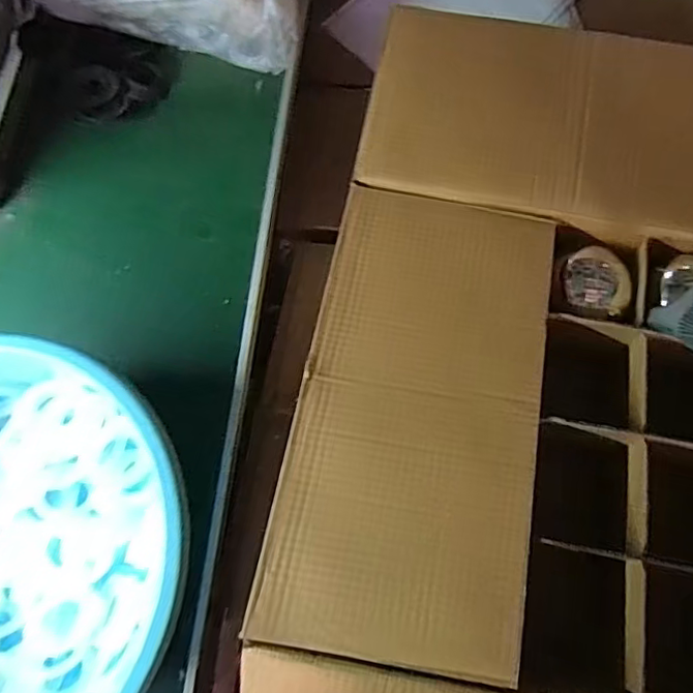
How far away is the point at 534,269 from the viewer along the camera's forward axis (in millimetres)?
579

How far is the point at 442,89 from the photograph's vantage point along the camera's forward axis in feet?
2.09

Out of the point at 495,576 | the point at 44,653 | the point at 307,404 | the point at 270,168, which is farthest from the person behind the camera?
the point at 270,168

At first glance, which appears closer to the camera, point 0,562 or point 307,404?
point 307,404

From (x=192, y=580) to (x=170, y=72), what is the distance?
601mm

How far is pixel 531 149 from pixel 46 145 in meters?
0.58

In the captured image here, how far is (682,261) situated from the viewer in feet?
2.01

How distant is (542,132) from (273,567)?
0.51 m

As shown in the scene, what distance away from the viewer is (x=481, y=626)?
1.599 ft

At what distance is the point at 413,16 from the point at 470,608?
614 mm

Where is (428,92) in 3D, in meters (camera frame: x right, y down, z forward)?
(0.097, -0.292, 0.637)

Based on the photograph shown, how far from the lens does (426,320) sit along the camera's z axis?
22.91 inches

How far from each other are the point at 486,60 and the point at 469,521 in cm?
50.1

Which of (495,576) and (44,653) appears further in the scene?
(44,653)

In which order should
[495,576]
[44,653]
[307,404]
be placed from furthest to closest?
[44,653]
[307,404]
[495,576]

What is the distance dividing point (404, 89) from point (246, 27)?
228 millimetres

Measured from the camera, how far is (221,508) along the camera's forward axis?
65.2 cm

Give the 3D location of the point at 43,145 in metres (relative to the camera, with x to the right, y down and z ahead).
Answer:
(-0.364, -0.252, 0.746)

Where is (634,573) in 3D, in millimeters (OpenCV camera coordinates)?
(256, 197, 509)

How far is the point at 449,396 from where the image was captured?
0.56 m

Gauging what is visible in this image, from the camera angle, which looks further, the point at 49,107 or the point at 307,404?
the point at 49,107

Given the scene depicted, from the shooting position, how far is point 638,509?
52.9 cm

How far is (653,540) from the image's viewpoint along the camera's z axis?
0.49 m
